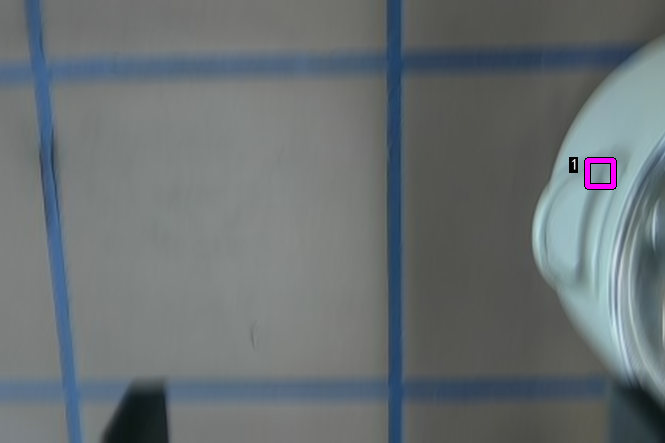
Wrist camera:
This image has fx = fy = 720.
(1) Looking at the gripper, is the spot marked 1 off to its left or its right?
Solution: Right
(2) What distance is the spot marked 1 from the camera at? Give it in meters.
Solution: 0.368 m
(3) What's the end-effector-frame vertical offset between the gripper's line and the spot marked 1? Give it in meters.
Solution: 0.019 m up
